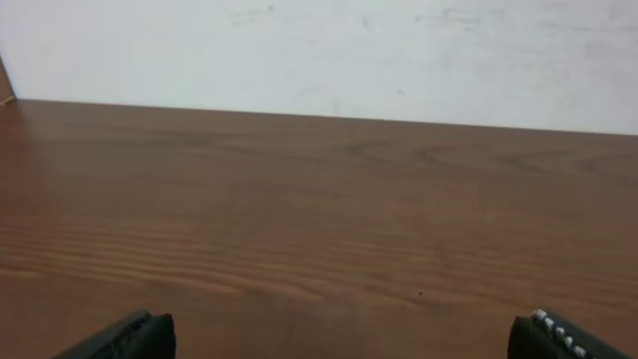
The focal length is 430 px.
distance camera to the white wall at <380, 28>	54cm.
point <290, 88> or point <621, 195> farther away	Point <290, 88>.
Euclidean point <469, 132>–the white wall at <380, 28>	18cm.
shallower of point <345, 96> and point <168, 295>	Point <168, 295>.
point <330, 294> depth	32cm.
spatial distance point <330, 294> to point <161, 118>	40cm.
